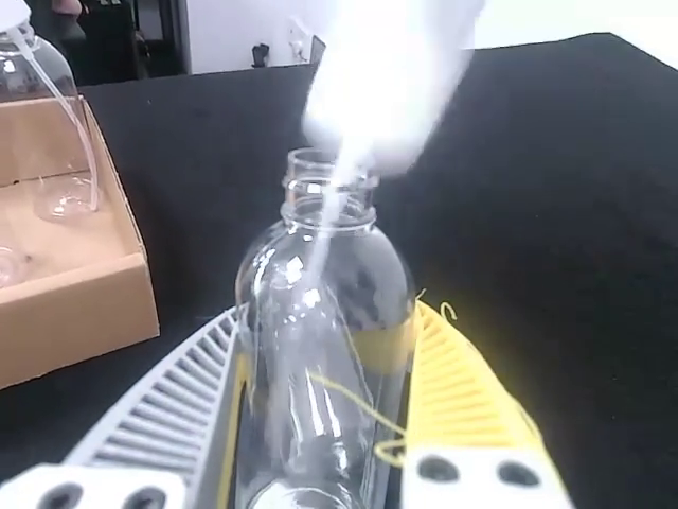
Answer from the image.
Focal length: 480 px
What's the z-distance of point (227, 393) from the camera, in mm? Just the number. 99
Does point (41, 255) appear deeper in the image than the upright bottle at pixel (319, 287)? yes
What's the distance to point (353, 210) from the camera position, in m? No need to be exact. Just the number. 0.10
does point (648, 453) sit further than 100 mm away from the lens yes
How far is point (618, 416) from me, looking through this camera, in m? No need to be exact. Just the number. 0.25
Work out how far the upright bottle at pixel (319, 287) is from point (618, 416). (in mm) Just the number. 220
